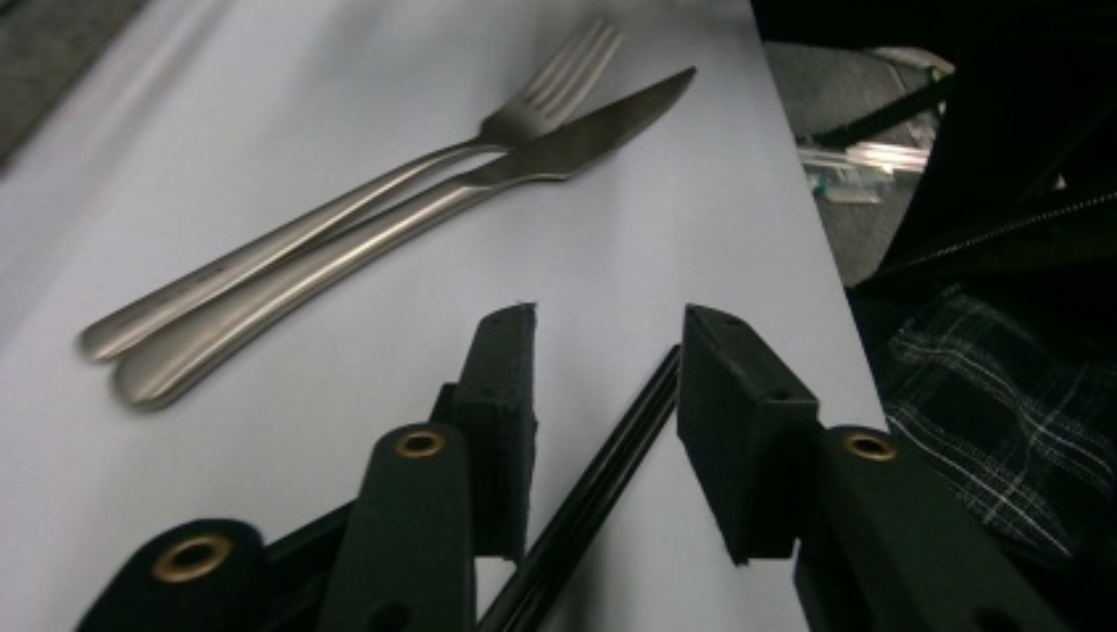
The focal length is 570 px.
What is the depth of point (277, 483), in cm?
13.1
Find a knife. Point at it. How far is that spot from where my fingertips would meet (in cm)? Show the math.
Where the fingertips would meet: at (607, 354), depth ~ 11.4 cm
Knife: at (164, 364), depth ~ 14.0 cm
Ahead = object depth - fingertip depth = 14.0 - 11.4 = 2.6 cm
Right of the fingertips ~ -10.7 cm
Down from the fingertips ~ 0.5 cm
Total distance = sqrt(ahead**2 + right**2 + down**2) = sqrt(2.6**2 + (-10.7)**2 + 0.5**2) = 11.0 cm
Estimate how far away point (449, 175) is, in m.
0.193
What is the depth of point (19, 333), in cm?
14.6
